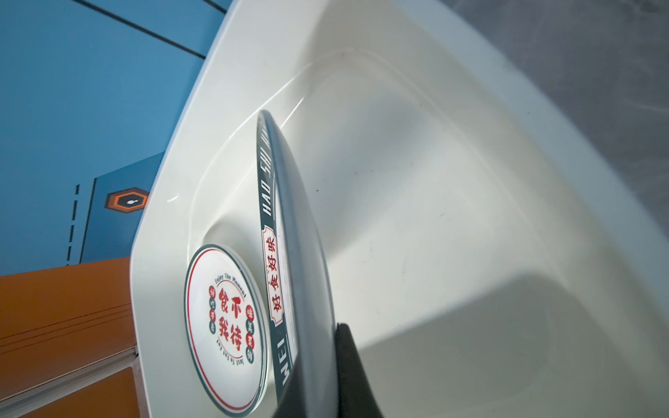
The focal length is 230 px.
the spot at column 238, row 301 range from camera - 29cm
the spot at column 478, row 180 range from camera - 14cm
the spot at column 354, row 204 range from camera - 20cm
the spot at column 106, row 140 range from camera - 21cm
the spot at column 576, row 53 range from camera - 12cm
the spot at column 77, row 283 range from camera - 35cm
